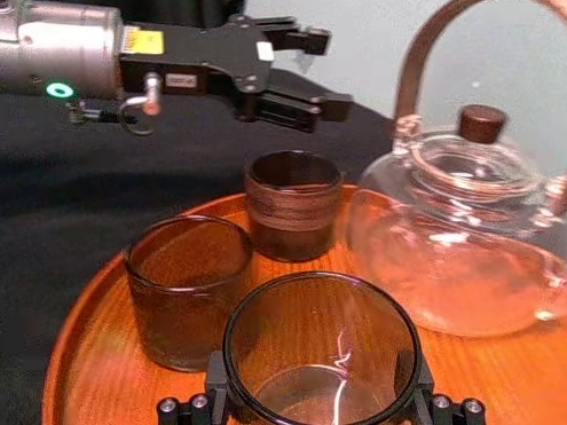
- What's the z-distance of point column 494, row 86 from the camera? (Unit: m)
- 0.489 m
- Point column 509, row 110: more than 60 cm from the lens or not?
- no
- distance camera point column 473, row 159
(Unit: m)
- 0.260 m
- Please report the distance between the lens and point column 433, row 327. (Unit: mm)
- 270 mm
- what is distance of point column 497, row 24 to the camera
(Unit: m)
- 0.471 m
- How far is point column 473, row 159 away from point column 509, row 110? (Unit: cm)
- 26.8 cm
